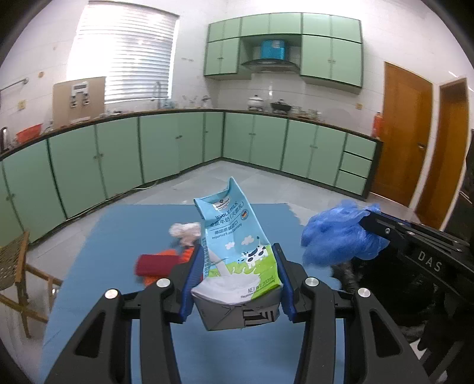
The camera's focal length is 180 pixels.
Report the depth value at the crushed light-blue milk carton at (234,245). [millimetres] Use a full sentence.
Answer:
The crushed light-blue milk carton at (234,245) lies at roughly 124 mm from the camera.
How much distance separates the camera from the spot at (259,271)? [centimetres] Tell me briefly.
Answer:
The spot at (259,271) is at a depth of 9.7 cm.
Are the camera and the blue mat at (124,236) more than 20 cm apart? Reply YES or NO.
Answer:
YES
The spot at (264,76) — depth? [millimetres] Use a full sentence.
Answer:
The range from the camera to the spot at (264,76) is 2273 mm.
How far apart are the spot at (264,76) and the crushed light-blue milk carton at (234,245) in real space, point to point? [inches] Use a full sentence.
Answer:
Taking depth into account, the spot at (264,76) and the crushed light-blue milk carton at (234,245) are 115.0 in apart.
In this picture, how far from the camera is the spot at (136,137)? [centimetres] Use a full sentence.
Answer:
The estimated depth of the spot at (136,137) from the camera is 138.0 cm.
